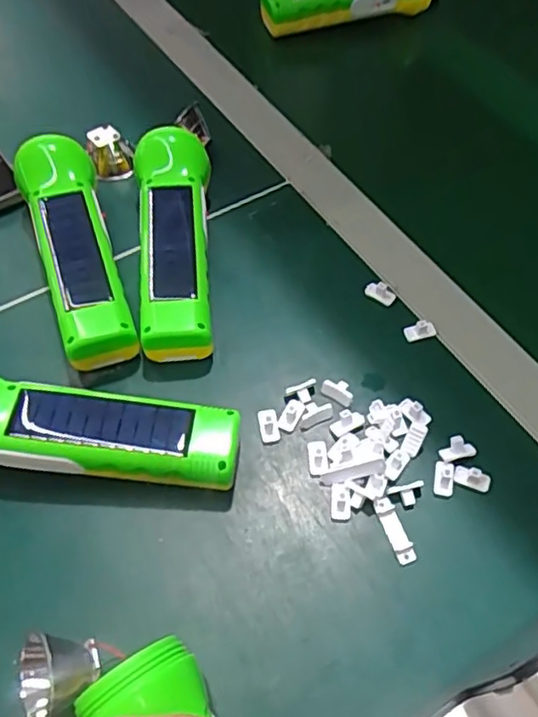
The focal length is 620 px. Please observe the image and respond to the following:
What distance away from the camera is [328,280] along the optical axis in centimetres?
43.2

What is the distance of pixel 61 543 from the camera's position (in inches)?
13.06

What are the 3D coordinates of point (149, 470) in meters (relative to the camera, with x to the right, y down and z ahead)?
(-0.062, 0.058, 0.325)

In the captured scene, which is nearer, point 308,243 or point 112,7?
point 308,243

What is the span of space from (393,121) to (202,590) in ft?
2.11

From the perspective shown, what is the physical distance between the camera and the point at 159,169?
1.394 feet

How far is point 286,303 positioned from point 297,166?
0.15 m

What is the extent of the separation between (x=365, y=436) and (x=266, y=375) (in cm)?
7.4

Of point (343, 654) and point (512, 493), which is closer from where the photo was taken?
point (343, 654)

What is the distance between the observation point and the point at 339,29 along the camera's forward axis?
63.8 cm

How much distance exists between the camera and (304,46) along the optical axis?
64.0cm

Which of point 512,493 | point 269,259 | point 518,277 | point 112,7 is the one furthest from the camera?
point 518,277

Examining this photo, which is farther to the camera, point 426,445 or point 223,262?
point 223,262

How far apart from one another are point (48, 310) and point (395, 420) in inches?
9.57

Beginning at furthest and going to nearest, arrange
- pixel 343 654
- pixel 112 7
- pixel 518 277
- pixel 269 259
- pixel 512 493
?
pixel 518 277 > pixel 112 7 > pixel 269 259 > pixel 512 493 > pixel 343 654

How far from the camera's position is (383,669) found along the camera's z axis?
292 mm

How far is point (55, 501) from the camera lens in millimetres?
343

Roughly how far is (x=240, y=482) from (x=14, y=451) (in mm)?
118

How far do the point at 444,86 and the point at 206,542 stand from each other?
24.81 inches

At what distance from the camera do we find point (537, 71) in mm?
736

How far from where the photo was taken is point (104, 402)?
341mm

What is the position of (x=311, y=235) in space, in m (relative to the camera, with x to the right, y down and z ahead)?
(0.031, -0.088, 0.453)

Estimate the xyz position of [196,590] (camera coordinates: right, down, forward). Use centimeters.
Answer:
(-3.7, 11.9, 31.7)
